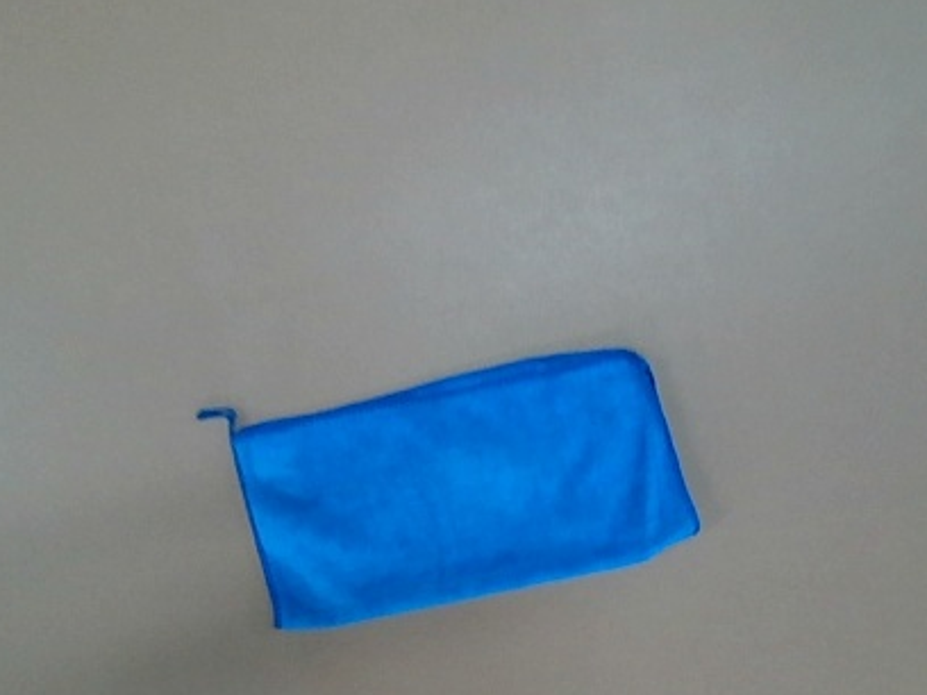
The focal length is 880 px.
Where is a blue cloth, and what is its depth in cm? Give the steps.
Location: (519, 473)
Edges: (251, 522), (669, 434)
Apparent span = √((669 - 251)² + (522 - 434)²) = 427 px
Physical span ≈ 29.0 cm
Depth = focal length × physical span / apparent span = 880 × 29.0 / 427 = 59.8 cm
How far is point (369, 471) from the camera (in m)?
0.599
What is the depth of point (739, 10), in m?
0.566
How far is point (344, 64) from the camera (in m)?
0.567
